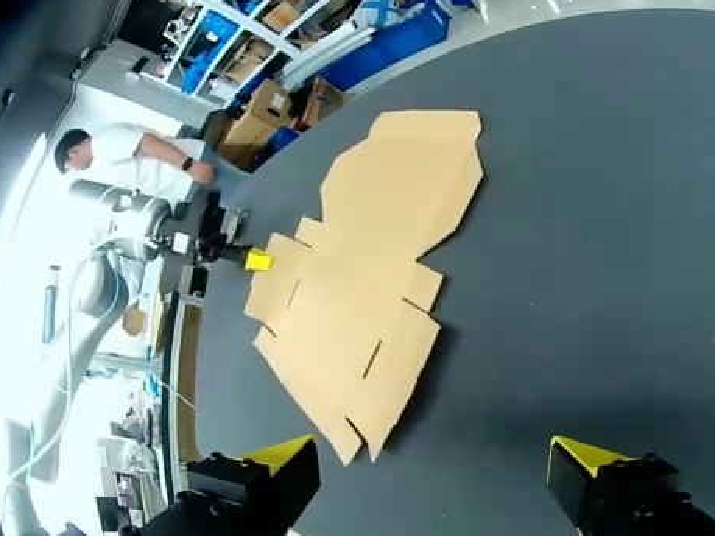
* **estimated depth of the spot at pixel (474, 421):** 228 mm
* **the spot at pixel (447, 254) to the spot at pixel (337, 184) straight line:** 240 mm
* **farther object (the spot at pixel (337, 184) | the spot at pixel (223, 405)):** the spot at pixel (223, 405)
* **the spot at pixel (482, 458) observed depth:** 211 mm
* **the spot at pixel (530, 265) z-depth:** 236 mm
* **camera-to-spot at pixel (447, 254) distance:** 299 mm
* **sensor-to-spot at pixel (528, 363) distance:** 212 mm
* **real distance the spot at pixel (528, 363) to the spot at pixel (530, 265):** 79 mm
